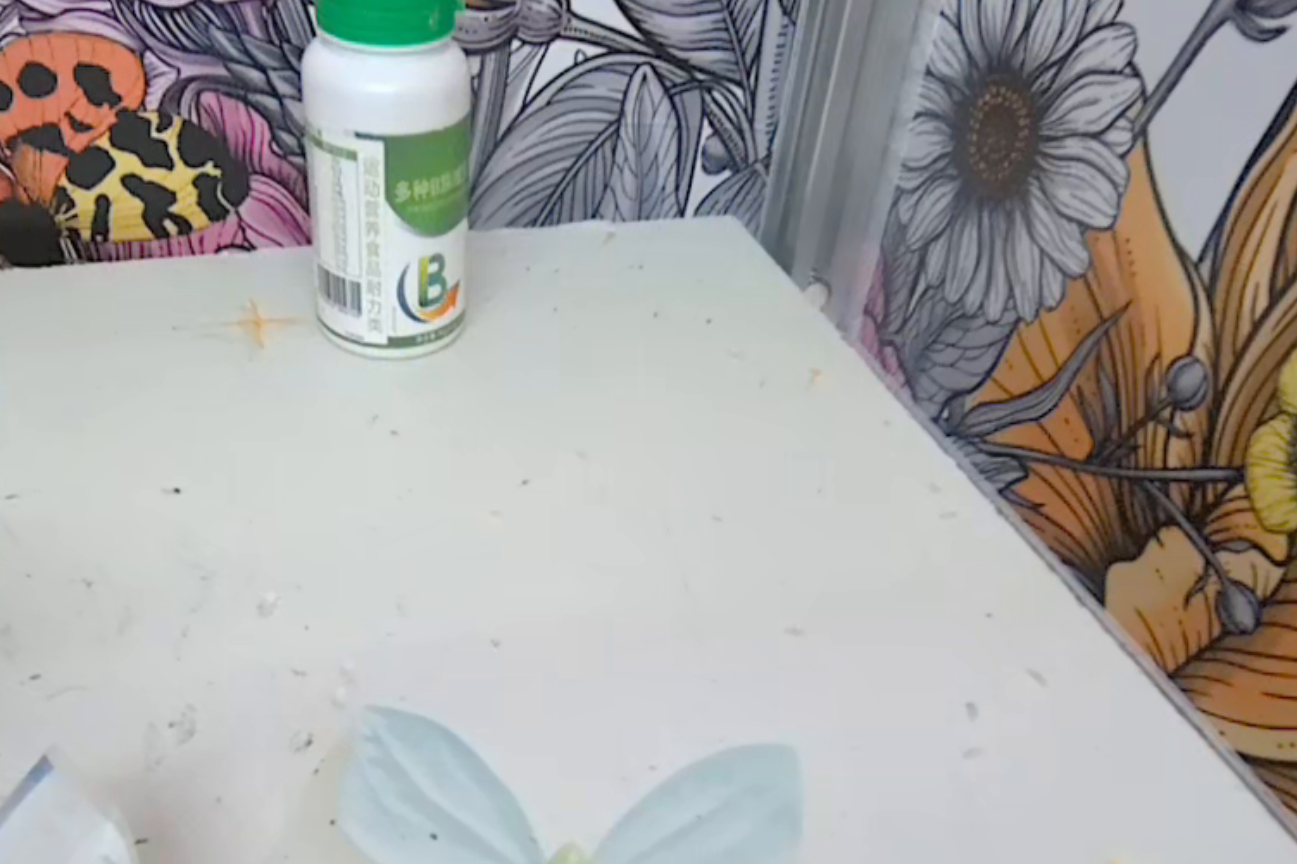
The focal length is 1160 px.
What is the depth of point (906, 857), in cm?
24.5
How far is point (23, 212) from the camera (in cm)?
41.9
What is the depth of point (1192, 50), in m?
0.328
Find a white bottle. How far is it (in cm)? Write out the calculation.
Pixel: (380, 56)
Opposite edges: (307, 150), (469, 150)
Size in pixels = 469 - 307 = 162 px
Real size: about 4.8 cm
Distance from the camera = focal length * real size / size in pixels = 1160 * 4.8 / 162 = 34.4 cm
